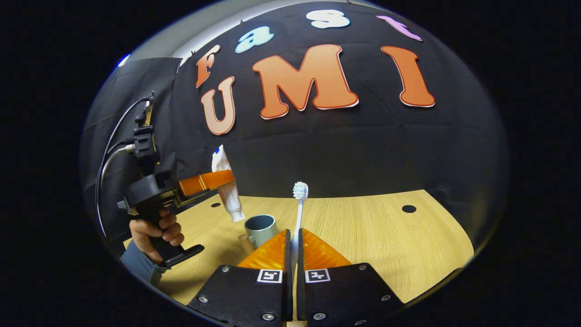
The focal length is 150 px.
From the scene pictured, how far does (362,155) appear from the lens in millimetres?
465

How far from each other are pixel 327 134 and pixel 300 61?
12.86 inches

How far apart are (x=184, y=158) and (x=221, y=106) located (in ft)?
1.546

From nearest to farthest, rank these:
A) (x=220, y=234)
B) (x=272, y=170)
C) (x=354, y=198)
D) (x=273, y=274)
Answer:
(x=273, y=274) → (x=220, y=234) → (x=354, y=198) → (x=272, y=170)

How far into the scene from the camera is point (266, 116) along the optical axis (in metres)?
0.533

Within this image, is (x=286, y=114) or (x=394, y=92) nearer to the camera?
(x=394, y=92)

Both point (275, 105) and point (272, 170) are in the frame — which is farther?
point (272, 170)

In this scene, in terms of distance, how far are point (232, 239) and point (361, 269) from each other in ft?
1.519

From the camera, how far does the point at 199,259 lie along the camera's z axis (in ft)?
0.949

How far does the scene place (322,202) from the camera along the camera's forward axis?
0.575 meters

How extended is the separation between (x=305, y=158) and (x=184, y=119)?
807 mm

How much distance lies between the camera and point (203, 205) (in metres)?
0.714

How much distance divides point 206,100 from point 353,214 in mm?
934

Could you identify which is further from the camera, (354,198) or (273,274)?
(354,198)

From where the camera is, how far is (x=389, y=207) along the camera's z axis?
41.2cm

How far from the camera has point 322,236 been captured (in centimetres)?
37.7

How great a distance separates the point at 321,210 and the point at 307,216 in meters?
0.063

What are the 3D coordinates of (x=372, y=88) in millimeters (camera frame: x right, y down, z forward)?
(257, -285, 347)

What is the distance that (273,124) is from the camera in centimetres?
53.8

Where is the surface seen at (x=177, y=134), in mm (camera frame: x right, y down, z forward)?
(-747, -241, 703)

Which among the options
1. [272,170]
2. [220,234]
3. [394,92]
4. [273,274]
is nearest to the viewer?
[273,274]

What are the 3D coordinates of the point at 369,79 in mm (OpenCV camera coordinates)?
(250, -319, 335)

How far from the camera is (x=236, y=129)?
2.009ft
